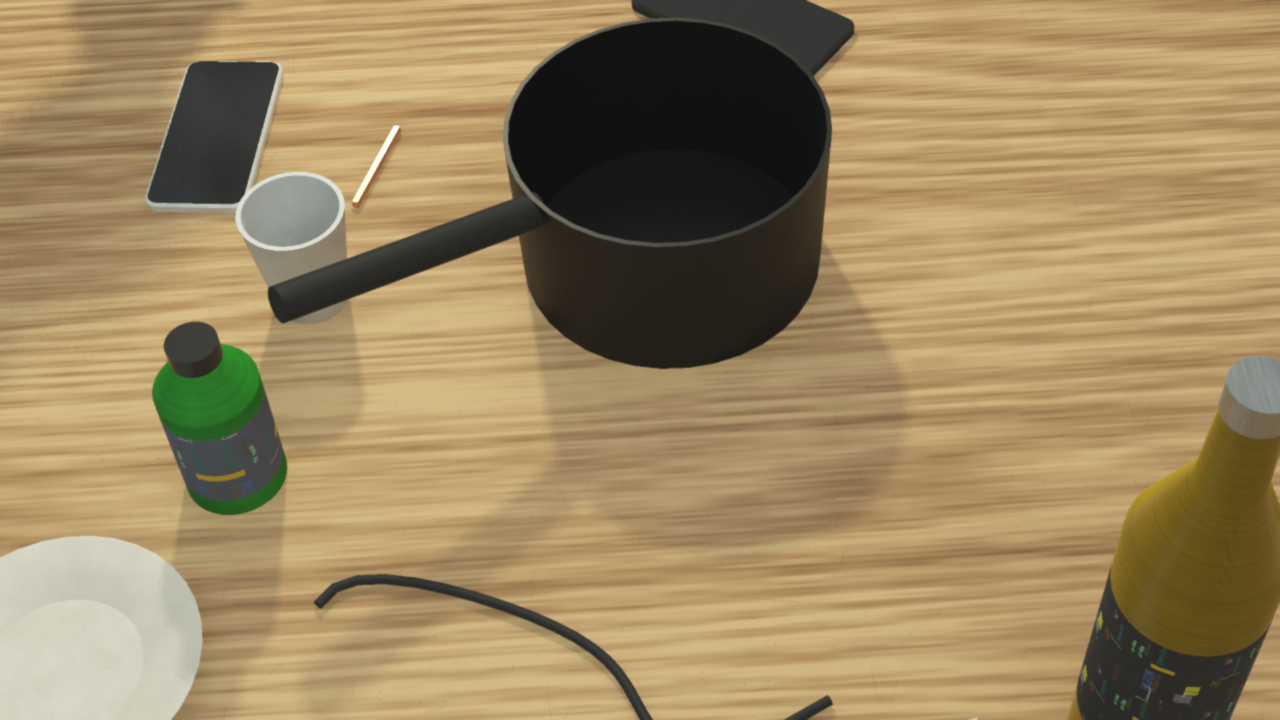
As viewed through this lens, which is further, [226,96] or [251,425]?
[226,96]

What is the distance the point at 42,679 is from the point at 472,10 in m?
0.597

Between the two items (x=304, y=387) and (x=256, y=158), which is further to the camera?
(x=256, y=158)

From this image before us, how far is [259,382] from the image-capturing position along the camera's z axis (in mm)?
1052

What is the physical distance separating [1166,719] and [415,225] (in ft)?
1.953

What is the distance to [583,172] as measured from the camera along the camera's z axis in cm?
126.2

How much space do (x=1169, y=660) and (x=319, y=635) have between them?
464 millimetres

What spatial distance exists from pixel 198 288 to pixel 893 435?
461mm

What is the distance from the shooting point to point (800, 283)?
115.6 cm

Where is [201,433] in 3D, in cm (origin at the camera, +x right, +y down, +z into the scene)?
(-24.5, 4.1, 103.7)

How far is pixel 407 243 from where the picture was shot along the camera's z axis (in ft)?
3.458

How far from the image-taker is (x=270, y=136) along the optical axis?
4.275 ft

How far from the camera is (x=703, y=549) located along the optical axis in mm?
1071

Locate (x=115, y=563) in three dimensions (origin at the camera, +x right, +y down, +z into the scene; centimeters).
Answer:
(-30.0, 11.7, 106.5)

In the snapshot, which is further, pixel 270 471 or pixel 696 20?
pixel 696 20

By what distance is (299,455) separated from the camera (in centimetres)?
112.5

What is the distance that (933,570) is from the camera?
1.056 meters
